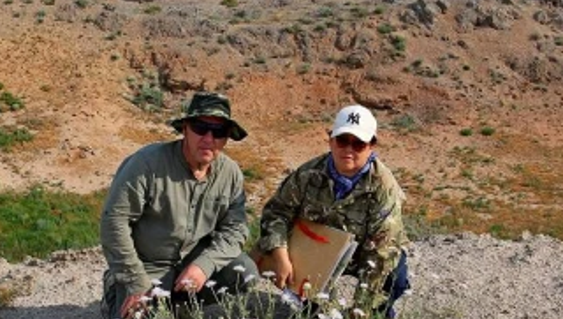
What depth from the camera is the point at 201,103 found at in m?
4.68

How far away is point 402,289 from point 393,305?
0.11 meters

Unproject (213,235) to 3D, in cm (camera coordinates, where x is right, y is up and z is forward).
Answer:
(-39, -43, 506)

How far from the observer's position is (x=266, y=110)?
18.7 m

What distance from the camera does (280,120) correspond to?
18.3 m

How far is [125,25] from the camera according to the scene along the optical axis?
20.4m

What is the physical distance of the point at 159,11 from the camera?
69.3ft

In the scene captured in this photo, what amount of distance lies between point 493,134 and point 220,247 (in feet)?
46.9

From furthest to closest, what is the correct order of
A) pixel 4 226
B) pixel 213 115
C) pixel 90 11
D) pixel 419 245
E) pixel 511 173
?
pixel 90 11, pixel 511 173, pixel 4 226, pixel 419 245, pixel 213 115

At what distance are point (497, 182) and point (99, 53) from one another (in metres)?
8.82

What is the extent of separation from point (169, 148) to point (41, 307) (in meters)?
1.87

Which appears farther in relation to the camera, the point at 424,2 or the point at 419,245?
the point at 424,2

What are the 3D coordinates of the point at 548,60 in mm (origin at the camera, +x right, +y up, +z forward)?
(6086, 2254, 21044)

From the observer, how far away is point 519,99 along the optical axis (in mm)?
19984

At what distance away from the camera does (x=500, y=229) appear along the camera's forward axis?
13.5 m

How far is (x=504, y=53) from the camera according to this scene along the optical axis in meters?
21.1

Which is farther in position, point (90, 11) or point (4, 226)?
point (90, 11)

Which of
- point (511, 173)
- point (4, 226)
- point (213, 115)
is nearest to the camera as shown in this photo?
point (213, 115)

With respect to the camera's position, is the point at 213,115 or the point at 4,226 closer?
the point at 213,115

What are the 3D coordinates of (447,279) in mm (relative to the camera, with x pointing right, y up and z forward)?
(1183, -857, 6457)

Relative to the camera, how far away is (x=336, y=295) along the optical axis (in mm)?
5268

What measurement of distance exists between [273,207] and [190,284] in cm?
69

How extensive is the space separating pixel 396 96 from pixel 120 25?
650 cm
